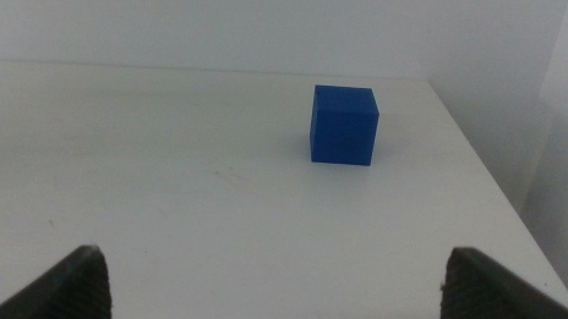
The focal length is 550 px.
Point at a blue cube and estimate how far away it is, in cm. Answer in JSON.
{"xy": [343, 128], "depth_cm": 45.3}
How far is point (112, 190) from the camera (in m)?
0.423
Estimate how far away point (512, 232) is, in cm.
39.2
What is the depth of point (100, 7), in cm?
62.1
